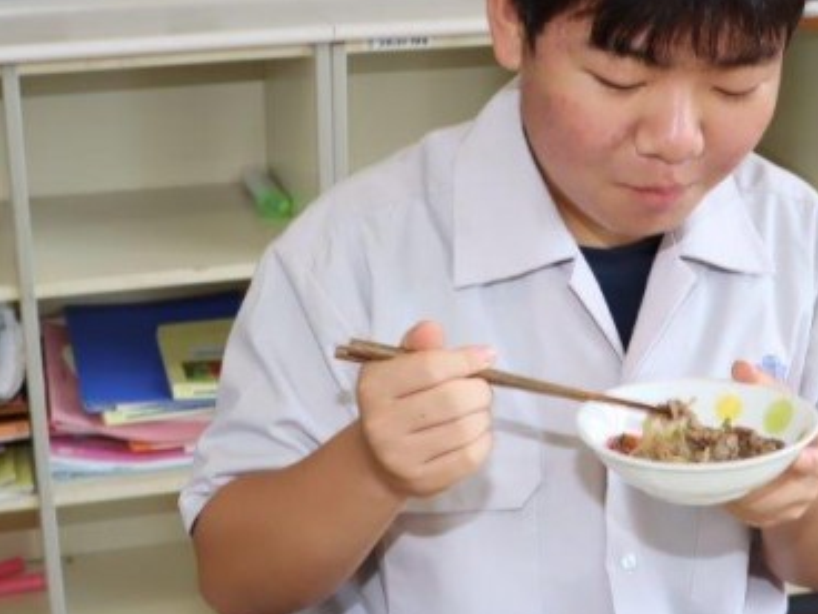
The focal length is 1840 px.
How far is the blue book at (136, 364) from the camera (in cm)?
268.8
